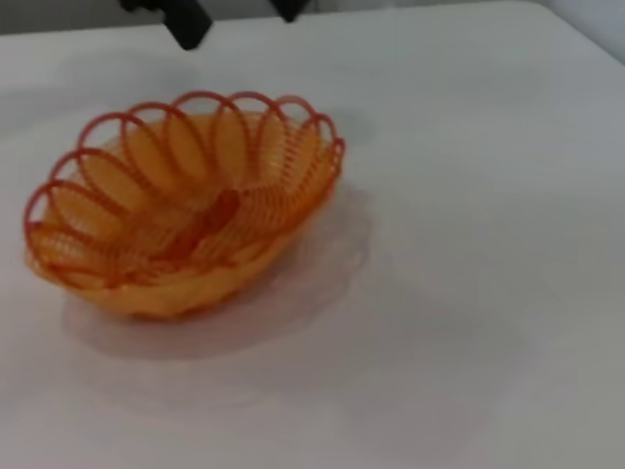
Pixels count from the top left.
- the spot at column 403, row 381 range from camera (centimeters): 43
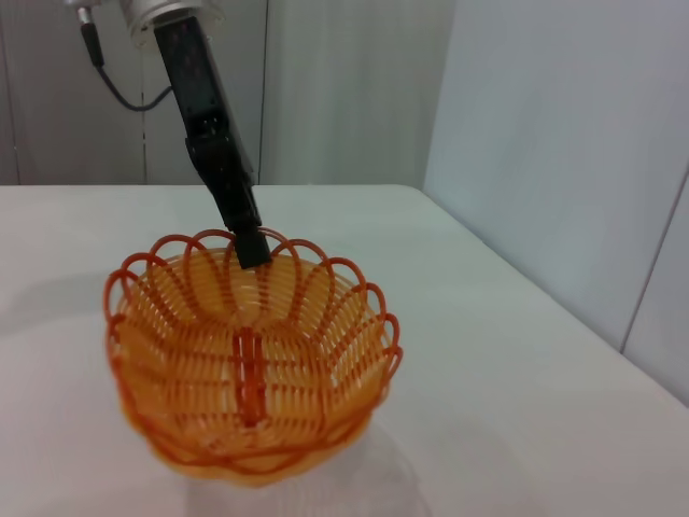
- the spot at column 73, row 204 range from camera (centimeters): 72
